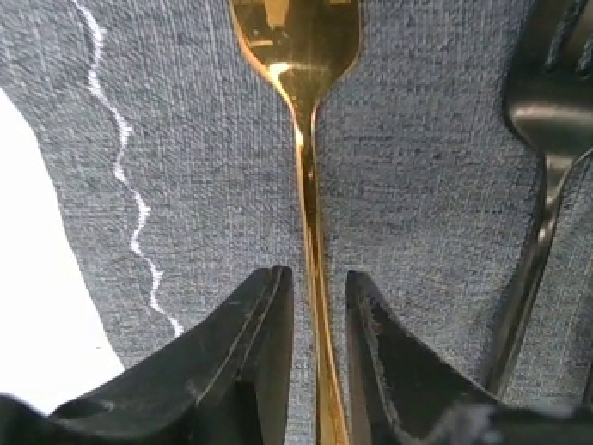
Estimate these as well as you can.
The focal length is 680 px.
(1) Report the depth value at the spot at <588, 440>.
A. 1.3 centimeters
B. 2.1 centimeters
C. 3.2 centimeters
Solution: C
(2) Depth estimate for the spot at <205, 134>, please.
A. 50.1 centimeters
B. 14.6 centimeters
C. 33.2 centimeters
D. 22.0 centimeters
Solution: B
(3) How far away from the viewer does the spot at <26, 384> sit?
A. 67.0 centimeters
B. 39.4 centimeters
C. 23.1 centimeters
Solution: C
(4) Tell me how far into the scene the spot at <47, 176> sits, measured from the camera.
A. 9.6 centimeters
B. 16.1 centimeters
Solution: B
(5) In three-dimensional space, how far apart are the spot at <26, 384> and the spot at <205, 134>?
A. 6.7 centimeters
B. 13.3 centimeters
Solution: B
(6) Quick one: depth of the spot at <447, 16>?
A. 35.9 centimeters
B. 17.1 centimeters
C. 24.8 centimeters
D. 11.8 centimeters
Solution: D
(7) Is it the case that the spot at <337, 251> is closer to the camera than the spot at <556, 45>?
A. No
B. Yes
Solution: A
